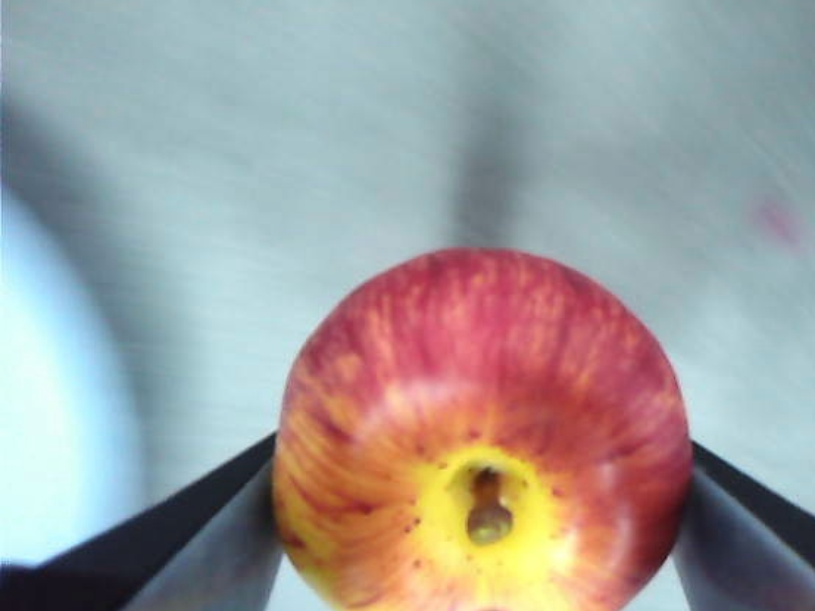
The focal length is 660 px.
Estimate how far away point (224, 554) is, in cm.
9.7
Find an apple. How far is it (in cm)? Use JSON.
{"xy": [486, 454], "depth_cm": 9.2}
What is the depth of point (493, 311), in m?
0.093
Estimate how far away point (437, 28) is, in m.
0.181
